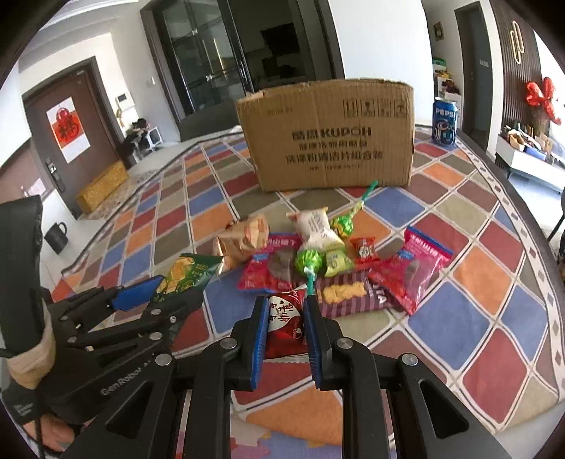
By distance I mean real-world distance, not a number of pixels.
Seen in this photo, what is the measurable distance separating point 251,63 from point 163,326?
13.218 feet

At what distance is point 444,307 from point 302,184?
0.249 m

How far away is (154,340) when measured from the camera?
82 mm

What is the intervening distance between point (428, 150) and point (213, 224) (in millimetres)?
448

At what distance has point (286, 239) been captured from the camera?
0.787 feet

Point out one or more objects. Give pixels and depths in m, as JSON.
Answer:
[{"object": "red pouch", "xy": [265, 268], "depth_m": 0.211}, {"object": "white packet", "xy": [318, 228], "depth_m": 0.219}, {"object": "striped purple biscuit pack", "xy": [350, 297], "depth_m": 0.177}, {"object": "blue Pepsi can", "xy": [444, 122], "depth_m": 0.327}, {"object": "red wrapped sweet", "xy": [286, 325], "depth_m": 0.100}, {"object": "cardboard box", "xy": [328, 138], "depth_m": 0.252}]

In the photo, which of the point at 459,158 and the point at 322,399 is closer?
the point at 322,399

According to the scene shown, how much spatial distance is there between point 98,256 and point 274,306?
1.577 feet

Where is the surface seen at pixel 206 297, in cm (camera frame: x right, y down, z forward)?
(-8.6, 5.9, 22.1)

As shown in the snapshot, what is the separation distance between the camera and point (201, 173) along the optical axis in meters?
0.487

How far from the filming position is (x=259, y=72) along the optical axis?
279.8 centimetres

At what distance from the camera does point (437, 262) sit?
6.48 inches

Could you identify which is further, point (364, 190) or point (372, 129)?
point (364, 190)

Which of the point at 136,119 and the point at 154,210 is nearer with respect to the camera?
the point at 154,210

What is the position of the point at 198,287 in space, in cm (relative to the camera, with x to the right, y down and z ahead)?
(-6.6, 3.4, 15.3)

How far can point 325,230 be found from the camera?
217mm

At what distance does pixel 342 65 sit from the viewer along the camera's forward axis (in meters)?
0.998

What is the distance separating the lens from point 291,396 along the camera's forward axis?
132 mm
